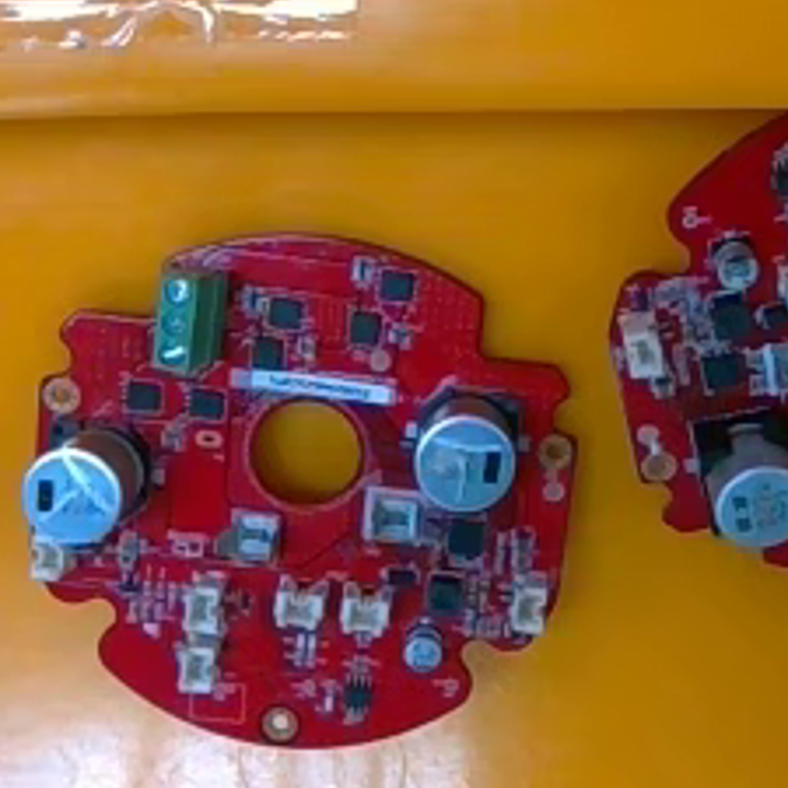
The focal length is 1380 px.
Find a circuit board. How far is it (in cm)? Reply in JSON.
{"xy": [208, 593], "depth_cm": 23.6}
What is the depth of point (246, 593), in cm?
23.7
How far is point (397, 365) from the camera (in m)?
0.233
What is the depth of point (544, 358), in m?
0.236
